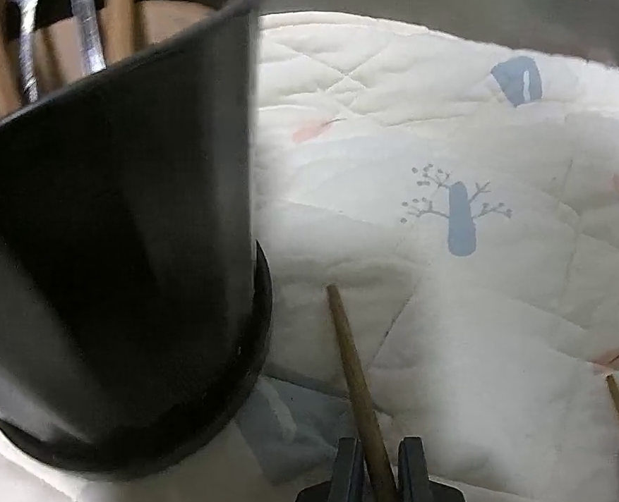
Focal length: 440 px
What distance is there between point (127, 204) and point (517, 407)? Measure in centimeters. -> About 13.7 cm.
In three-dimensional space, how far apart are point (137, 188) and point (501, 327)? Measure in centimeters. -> About 14.1 cm.
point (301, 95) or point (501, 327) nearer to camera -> Point (501, 327).
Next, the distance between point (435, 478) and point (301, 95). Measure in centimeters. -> About 19.2 cm.
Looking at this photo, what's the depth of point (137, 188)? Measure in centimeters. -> About 5.9 cm.
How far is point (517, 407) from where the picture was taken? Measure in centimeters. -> About 13.2 cm.
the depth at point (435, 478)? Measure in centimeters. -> About 11.5 cm.
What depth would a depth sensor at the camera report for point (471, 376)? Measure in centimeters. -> About 13.9 cm.
